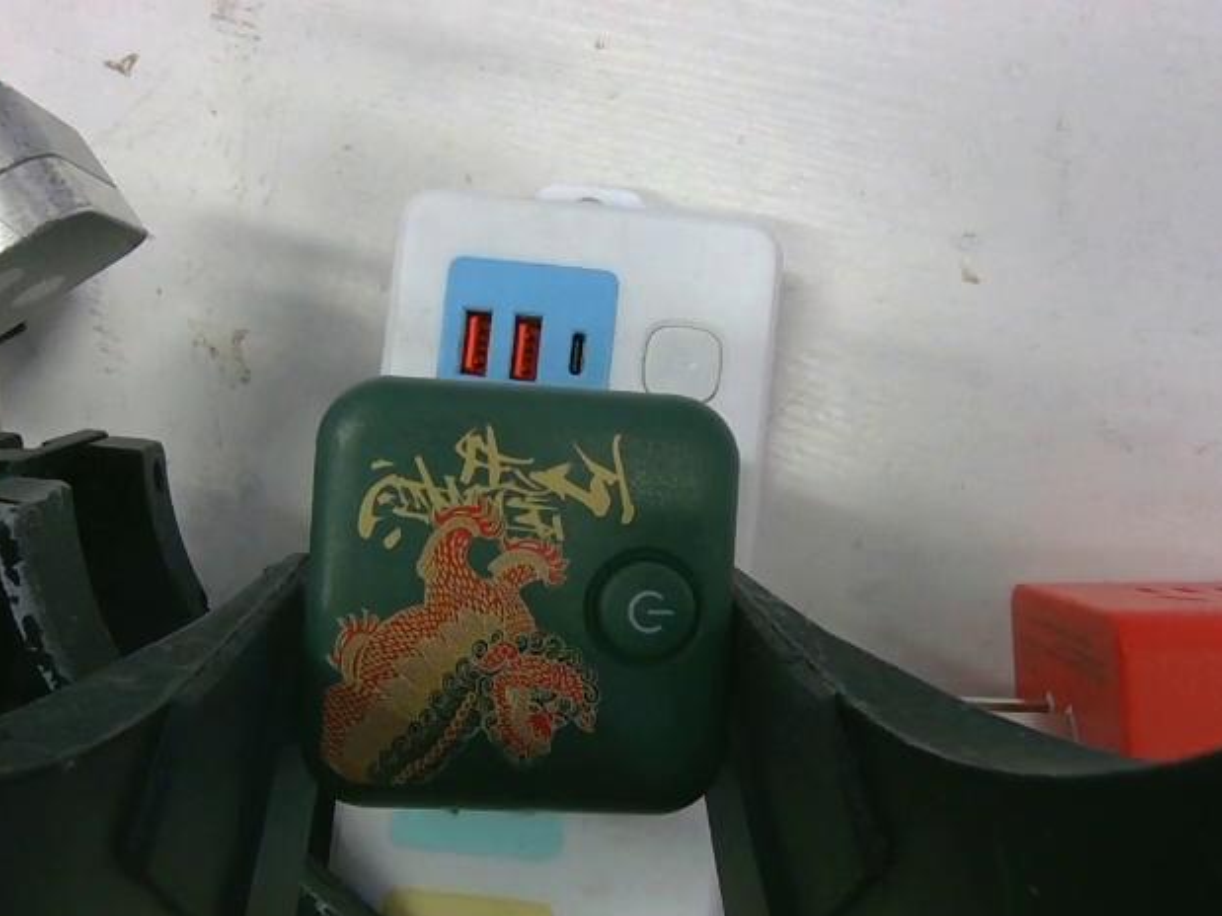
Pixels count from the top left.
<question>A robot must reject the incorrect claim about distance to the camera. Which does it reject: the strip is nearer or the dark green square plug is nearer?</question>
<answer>the strip is nearer</answer>
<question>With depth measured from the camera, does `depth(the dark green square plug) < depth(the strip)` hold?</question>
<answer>yes</answer>
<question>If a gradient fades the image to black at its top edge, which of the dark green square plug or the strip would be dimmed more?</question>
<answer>the strip</answer>
